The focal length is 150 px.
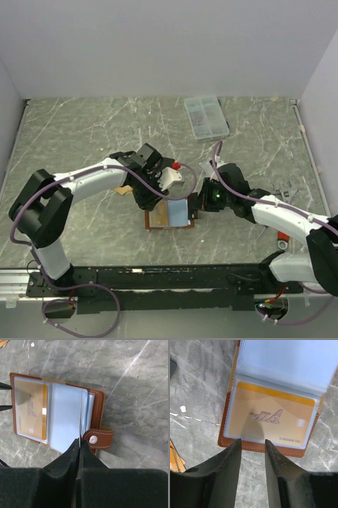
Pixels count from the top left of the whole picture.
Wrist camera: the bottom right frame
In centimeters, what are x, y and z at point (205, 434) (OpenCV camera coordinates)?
(-5.6, 1.3, 17.7)

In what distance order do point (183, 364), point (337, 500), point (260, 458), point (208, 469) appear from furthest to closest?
point (260, 458) → point (183, 364) → point (208, 469) → point (337, 500)

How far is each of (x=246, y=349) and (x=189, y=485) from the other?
122 millimetres

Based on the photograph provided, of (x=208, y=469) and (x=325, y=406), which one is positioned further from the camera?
(x=325, y=406)

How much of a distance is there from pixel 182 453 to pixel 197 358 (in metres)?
0.111

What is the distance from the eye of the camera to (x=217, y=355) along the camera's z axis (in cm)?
14.3

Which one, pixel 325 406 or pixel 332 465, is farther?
pixel 332 465

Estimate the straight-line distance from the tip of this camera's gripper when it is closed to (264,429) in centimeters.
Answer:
2.3

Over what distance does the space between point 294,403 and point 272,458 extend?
0.082m

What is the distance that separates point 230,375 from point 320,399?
9.8 centimetres

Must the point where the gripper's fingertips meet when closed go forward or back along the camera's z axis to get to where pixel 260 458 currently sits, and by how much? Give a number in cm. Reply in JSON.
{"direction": "forward", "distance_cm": 5.0}

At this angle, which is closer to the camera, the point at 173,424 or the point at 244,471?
the point at 173,424

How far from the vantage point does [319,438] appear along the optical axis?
19.5 centimetres

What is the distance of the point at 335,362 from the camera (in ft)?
0.467

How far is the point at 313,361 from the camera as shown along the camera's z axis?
0.461 ft

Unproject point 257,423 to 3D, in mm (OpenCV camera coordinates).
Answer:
(4, -1, 161)

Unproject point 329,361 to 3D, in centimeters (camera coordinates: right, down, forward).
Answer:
(7.2, -6.0, 14.2)

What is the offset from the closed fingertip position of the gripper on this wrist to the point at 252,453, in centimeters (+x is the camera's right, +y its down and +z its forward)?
(-0.2, 2.0, 4.6)

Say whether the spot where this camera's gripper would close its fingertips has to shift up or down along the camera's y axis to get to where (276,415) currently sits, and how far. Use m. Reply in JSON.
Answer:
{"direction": "up", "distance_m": 0.027}

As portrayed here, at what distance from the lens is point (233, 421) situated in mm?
157

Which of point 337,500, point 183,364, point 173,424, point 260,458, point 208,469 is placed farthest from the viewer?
point 260,458

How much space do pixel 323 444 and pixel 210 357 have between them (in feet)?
0.564

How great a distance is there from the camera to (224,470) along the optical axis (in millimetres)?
78

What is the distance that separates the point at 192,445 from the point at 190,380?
0.077 m

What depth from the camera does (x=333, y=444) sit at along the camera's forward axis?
0.661 feet

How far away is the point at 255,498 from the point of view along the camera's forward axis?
233 millimetres

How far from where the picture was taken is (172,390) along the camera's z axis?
153 mm
